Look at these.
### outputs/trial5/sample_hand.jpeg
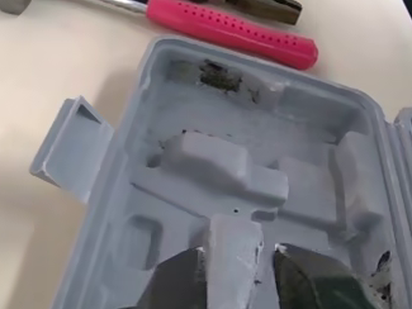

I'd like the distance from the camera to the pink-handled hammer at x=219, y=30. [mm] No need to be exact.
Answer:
290 millimeters
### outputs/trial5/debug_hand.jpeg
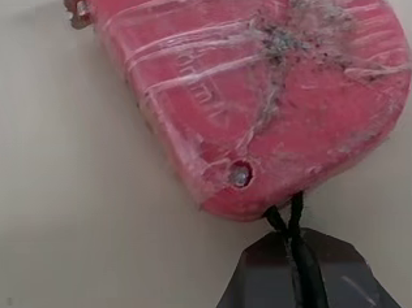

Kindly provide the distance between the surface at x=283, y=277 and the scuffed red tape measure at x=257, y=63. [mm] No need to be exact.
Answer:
44 millimeters
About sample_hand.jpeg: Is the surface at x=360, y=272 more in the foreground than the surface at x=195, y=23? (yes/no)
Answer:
yes
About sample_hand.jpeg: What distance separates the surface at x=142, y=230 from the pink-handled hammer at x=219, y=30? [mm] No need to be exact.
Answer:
155 millimeters
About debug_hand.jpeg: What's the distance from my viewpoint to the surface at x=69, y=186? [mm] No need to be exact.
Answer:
105 millimeters
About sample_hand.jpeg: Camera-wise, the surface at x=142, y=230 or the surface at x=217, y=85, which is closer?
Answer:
the surface at x=142, y=230
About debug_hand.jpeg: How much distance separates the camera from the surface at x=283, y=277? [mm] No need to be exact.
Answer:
75 millimeters
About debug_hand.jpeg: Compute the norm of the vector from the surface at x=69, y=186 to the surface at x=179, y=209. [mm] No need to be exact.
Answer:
22 millimeters
